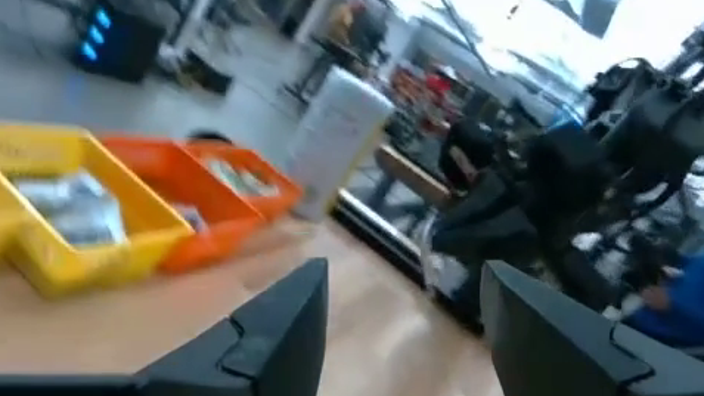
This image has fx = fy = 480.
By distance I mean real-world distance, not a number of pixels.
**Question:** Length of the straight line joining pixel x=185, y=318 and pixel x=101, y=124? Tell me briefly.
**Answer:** roughly 262.8 centimeters

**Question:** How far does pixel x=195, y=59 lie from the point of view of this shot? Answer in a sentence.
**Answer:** The depth is 428.1 centimeters.

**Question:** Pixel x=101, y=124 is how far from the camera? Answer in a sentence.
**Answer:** It's about 265.7 centimeters away.

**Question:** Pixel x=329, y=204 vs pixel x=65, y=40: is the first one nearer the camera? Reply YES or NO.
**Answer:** YES.

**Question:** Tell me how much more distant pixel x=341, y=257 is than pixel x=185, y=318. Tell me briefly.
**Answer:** 29.6 centimeters behind.

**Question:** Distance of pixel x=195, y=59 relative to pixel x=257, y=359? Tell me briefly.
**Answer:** Somewhere around 460.5 centimeters.

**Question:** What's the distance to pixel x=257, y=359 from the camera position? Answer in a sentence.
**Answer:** Its depth is about 6.3 centimeters.

